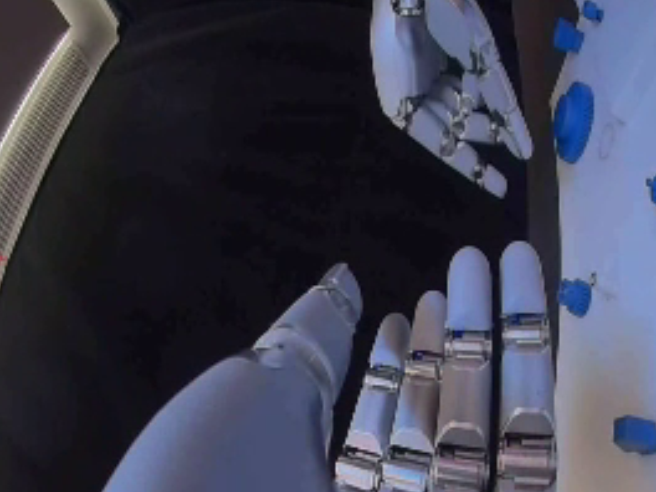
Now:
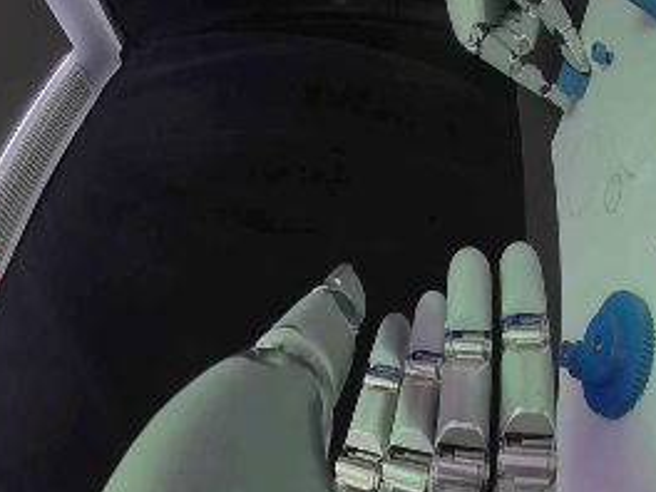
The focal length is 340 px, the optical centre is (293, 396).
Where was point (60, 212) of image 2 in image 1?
[64, 190]
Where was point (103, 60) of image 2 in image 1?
[100, 37]
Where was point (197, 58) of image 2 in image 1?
[195, 30]
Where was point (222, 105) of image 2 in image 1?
[222, 75]
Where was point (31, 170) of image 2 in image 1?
[31, 151]
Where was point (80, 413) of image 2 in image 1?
[92, 384]
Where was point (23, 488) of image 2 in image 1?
[37, 462]
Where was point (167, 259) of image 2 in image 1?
[173, 228]
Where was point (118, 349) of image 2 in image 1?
[127, 319]
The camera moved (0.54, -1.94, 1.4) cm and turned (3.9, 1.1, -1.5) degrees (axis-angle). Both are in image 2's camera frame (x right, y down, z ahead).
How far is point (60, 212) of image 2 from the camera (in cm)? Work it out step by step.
Same point in image 1: (64, 190)
Lens distortion: too large to triangulate
Depth by eye ≈ 106.2 cm
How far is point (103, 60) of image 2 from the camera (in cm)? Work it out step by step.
Same point in image 1: (100, 37)
Lens distortion: too large to triangulate
Depth by eye ≈ 134.2 cm
